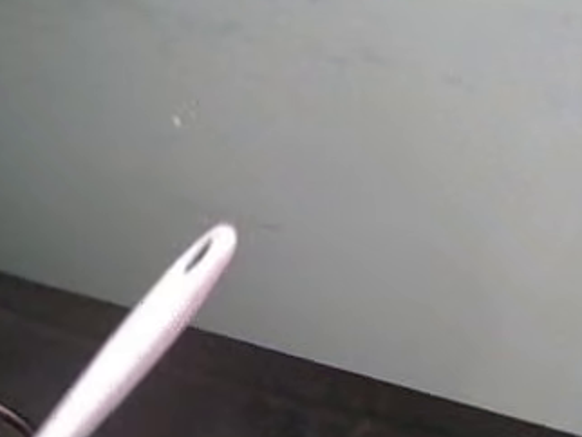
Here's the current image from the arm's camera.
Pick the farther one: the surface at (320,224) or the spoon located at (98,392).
surface at (320,224)
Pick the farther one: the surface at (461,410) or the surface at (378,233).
surface at (378,233)
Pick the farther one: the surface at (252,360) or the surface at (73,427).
surface at (252,360)
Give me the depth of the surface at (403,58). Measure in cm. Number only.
66.1
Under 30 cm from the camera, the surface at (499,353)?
no
